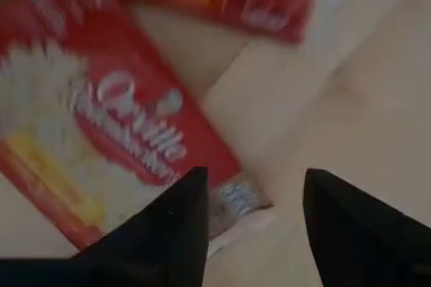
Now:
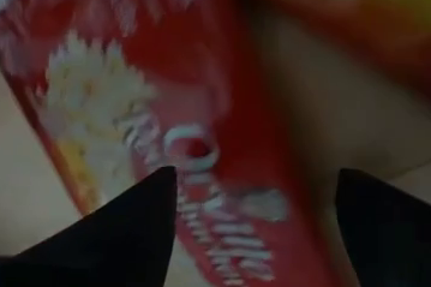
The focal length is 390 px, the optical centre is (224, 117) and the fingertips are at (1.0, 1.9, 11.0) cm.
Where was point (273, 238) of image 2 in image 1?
[179, 122]
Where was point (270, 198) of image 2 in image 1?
[171, 96]
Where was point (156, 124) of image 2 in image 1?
[90, 85]
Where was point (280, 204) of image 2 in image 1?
[177, 96]
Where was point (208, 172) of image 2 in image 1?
[130, 101]
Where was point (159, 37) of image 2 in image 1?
[84, 30]
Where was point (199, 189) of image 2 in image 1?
[128, 115]
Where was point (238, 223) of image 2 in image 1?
[157, 124]
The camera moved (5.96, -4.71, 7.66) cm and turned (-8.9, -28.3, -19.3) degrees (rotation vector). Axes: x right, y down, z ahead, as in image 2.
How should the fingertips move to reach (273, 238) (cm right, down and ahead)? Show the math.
Match in image 1: (179, 122)
Lens distortion: small
Without the rotation = (179, 122) rotated by (8.9, 28.3, 19.3) degrees = (388, 77)
Disparity in y = 77 - 238 = -161 px
Pixels from centre = 77 - 117 = -40 px
Depth = (focal length * move down - pixels from centre * move ahead) / disparity = (390 * (-4.71) - (-40) * 7.66) / (-161) = (-1836.9 - (-306.4)) / (-161) = -1530.5 / (-161) = 9.5 cm
Right of the camera = (x - centre x) * depth / focal length = (273 - 224) * 9.5 / 390 = 1.2 cm
Down from the camera = (y - centre y) * depth / focal length = (238 - 117) * 9.5 / 390 = 2.9 cm
Offset = (right, down, depth) - fingertips = (1.2, 2.9, 9.5) - (1.0, 1.9, 11.0) = (0.2, 1.0, -1.5) cm
Between the fingers? yes
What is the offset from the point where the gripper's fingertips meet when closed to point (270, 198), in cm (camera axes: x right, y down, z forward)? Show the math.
Match in image 1: (171, 96)
Lens distortion: small
Without the rotation = (171, 96) rotated by (8.9, 28.3, 19.3) degrees = (390, 48)
Disparity in y = 48 - 198 = -150 px
Pixels from centre = 48 - 117 = -69 px
Depth = (focal length * move down - pixels from centre * move ahead) / disparity = (390 * (-4.71) - (-69) * 7.66) / (-150) = (-1836.9 - (-528.54)) / (-150) = -1308.36 / (-150) = 8.7 cm
Right of the camera = (x - centre x) * depth / focal length = (270 - 224) * 8.7 / 390 = 1.0 cm
Down from the camera = (y - centre y) * depth / focal length = (198 - 117) * 8.7 / 390 = 1.8 cm
Offset = (right, down, depth) - fingertips = (1.0, 1.8, 8.7) - (1.0, 1.9, 11.0) = (0.0, -0.1, -2.3) cm
Between the fingers? yes
